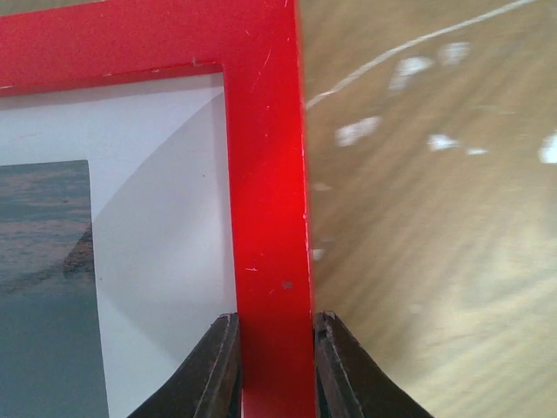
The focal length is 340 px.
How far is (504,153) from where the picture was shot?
9.4cm

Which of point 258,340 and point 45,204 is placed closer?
point 258,340

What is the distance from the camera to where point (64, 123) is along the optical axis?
10.5 centimetres

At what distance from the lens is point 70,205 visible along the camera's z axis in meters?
0.107

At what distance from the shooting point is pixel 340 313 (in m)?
0.104

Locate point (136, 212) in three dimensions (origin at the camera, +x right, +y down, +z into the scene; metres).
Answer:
(-0.042, 0.000, 0.102)

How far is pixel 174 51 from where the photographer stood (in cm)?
8.8

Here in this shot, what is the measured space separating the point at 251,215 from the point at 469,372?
3.09 inches

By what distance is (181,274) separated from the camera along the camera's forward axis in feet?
0.329

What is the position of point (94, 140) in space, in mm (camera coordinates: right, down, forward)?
(-56, -22, 104)

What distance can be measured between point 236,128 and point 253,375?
64 millimetres

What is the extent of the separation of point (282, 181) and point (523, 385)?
0.295 feet

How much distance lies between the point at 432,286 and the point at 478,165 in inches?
1.45

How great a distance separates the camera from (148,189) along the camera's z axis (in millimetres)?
101

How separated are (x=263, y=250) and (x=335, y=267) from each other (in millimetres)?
29

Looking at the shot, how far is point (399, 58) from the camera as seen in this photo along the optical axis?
3.81 inches

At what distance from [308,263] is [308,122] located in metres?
0.043

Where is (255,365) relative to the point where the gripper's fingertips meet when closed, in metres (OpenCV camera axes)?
(-0.006, 0.005, -0.007)

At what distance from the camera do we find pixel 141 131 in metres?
0.100

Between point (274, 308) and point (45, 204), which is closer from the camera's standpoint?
point (274, 308)

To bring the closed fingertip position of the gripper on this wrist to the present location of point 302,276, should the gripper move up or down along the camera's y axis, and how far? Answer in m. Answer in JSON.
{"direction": "up", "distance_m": 0.018}

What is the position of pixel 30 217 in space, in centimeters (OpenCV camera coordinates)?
(-8.0, 0.1, 11.0)

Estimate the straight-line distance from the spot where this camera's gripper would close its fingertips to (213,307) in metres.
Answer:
0.021

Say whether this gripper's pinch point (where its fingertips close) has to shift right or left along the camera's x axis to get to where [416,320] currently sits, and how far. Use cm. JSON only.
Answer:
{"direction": "right", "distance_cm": 4.0}
